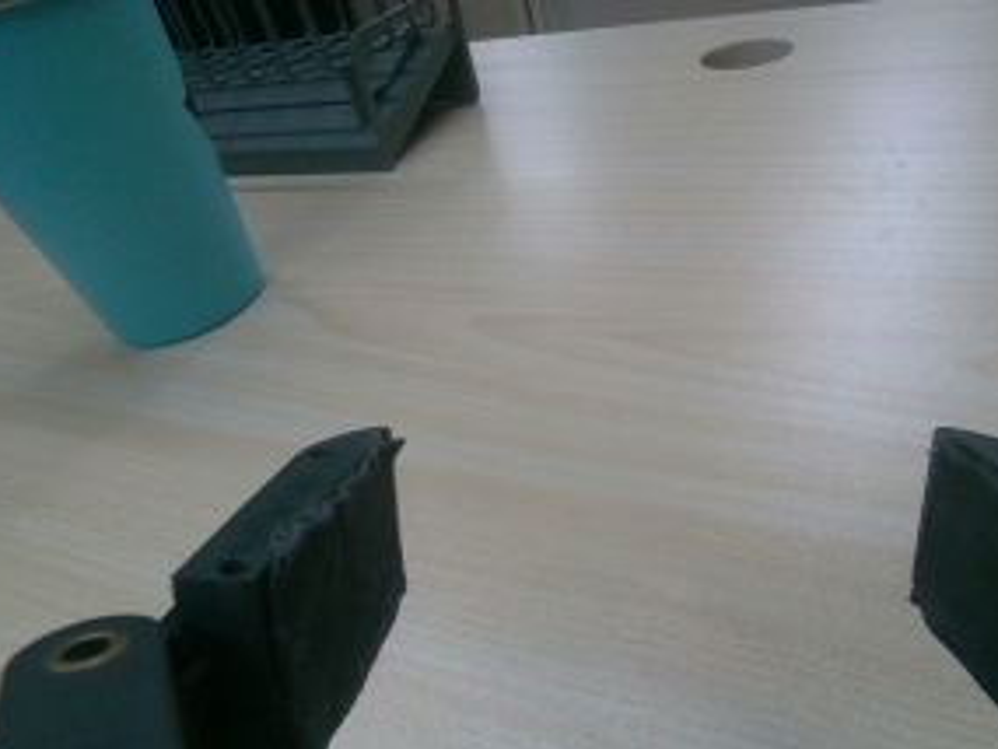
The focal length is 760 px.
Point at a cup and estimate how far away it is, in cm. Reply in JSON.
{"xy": [40, 78], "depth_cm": 21.5}
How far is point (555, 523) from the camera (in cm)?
17.6
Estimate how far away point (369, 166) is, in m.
0.377
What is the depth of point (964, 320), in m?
0.203
